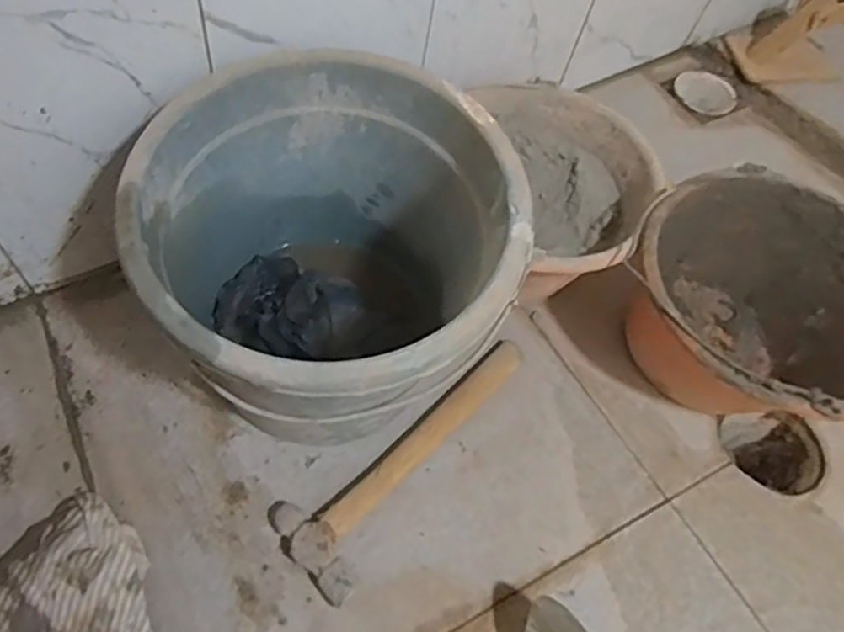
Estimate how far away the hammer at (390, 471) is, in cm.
67.3
